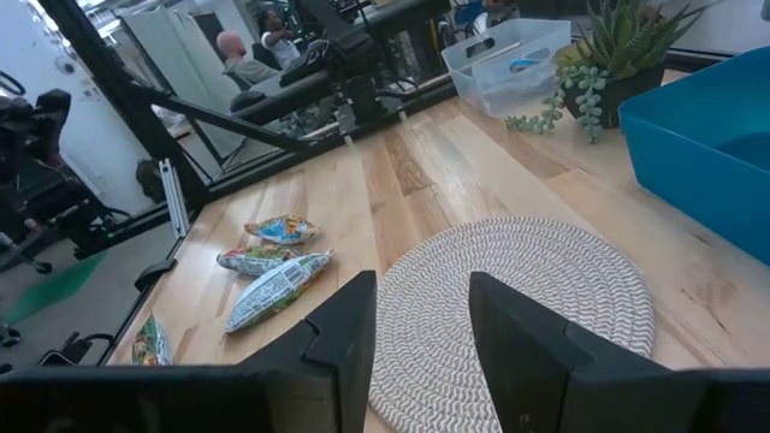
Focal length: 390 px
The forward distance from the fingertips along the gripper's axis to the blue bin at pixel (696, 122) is 235 millimetres.
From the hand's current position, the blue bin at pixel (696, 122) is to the right.
